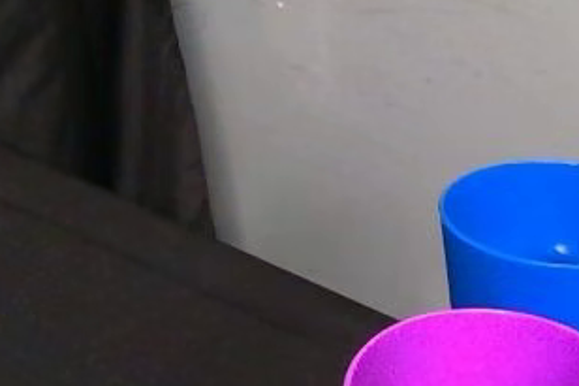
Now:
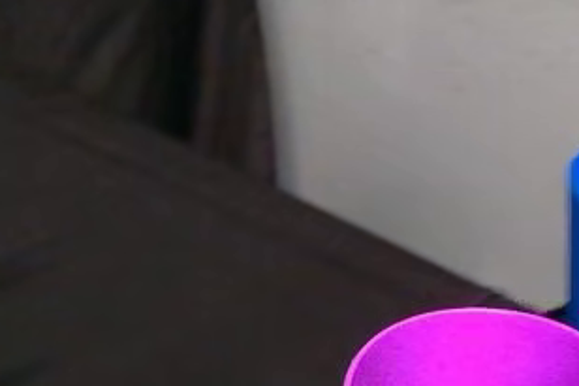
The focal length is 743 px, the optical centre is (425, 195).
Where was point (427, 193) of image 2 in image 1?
[365, 213]
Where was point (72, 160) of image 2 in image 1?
out of view
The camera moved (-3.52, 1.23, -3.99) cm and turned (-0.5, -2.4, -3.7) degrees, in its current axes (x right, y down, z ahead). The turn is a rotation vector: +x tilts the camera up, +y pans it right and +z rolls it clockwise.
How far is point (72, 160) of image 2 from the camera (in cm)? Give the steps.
In image 1: out of view, so can't triangulate
Depth ≈ 60.0 cm
